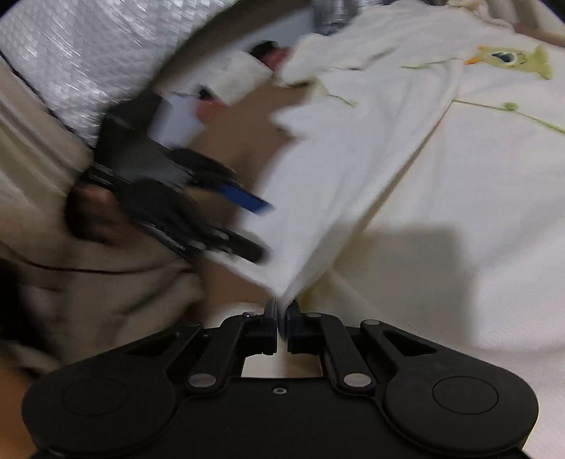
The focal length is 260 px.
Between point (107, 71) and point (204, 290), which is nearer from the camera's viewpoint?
point (204, 290)

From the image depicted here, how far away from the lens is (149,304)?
0.281m

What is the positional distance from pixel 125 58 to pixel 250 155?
2.959 ft

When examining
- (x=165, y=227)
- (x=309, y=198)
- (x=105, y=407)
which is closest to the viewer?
(x=105, y=407)

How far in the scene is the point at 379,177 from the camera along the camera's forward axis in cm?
21.3

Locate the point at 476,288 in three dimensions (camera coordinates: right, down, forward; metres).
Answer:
(0.126, 0.028, 0.128)

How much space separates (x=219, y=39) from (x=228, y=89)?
394mm

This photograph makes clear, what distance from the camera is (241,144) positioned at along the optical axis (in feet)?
1.583

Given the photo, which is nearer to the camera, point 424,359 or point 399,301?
point 424,359

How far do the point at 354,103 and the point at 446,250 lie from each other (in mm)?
257

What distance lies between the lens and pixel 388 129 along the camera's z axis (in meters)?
0.241

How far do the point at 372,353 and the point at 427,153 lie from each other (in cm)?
20.4

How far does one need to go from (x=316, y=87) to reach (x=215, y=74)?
0.514 m

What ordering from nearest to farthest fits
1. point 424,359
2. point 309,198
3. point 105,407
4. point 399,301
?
point 105,407 < point 424,359 < point 399,301 < point 309,198

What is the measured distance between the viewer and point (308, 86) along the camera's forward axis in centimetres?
47.8

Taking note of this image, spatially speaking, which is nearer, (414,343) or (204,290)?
(414,343)

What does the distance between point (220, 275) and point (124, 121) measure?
20.5 cm

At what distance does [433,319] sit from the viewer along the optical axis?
140 mm

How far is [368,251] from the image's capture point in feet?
0.650

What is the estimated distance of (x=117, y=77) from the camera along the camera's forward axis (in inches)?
30.99

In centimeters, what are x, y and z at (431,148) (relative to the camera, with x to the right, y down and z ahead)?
(14.4, -8.9, 20.0)

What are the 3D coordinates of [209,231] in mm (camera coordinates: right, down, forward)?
(-60, -12, 229)

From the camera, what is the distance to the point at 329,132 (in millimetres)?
308
